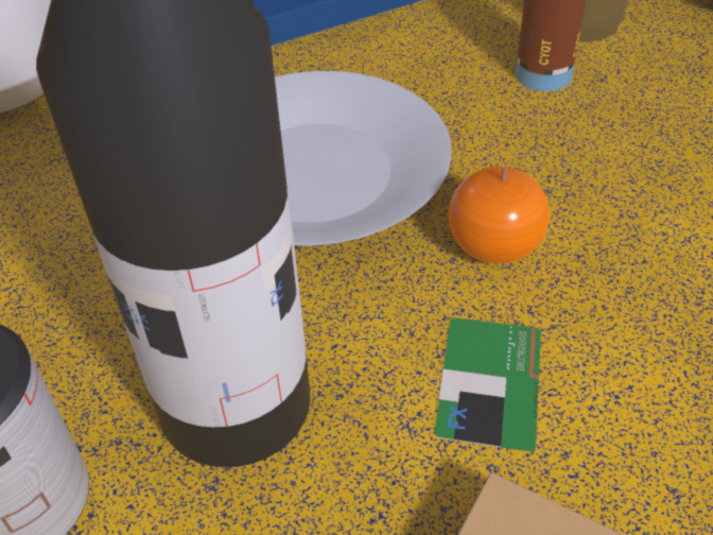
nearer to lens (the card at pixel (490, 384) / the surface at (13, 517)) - the surface at (13, 517)
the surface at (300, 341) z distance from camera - 16.9 inches
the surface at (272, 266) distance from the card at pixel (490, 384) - 6.9 inches
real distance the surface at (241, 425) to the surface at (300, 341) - 2.0 inches
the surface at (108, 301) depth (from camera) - 21.1 inches
